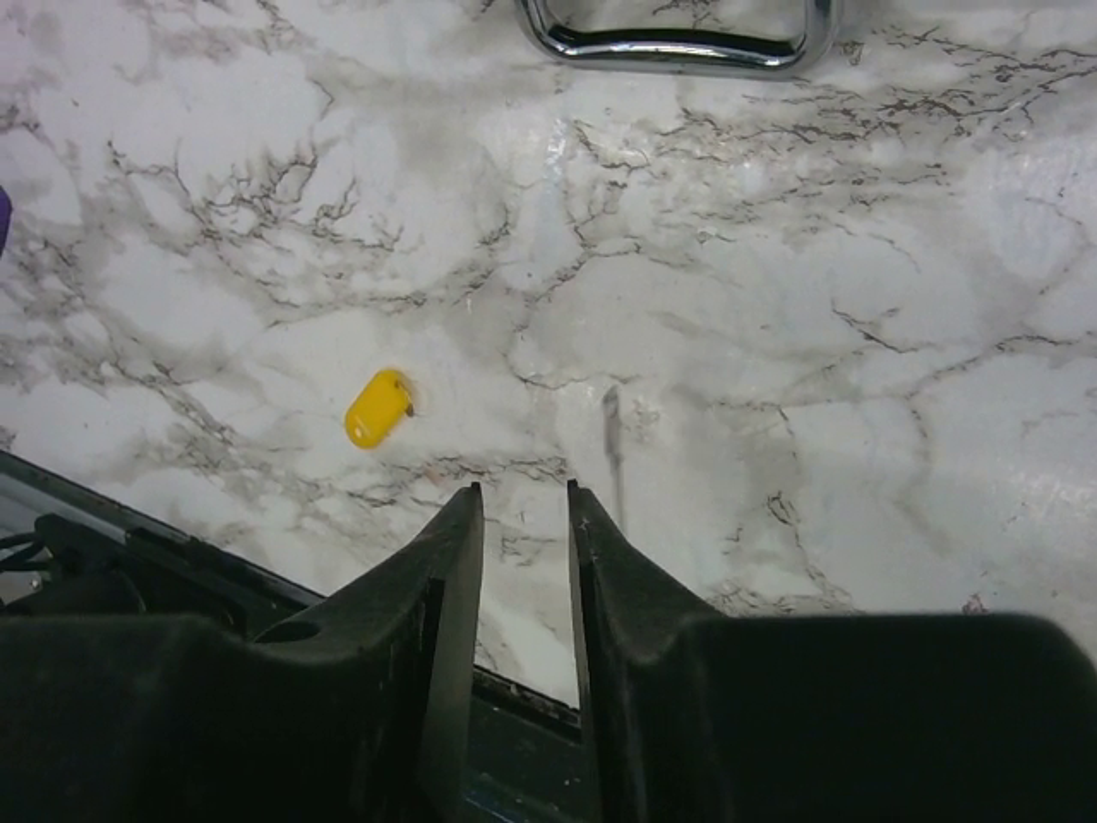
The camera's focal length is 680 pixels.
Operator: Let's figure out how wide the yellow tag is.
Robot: 22 mm
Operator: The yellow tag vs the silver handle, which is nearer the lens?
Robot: I'd say the silver handle.
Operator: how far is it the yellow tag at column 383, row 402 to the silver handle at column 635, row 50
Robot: It comes to 180 mm.
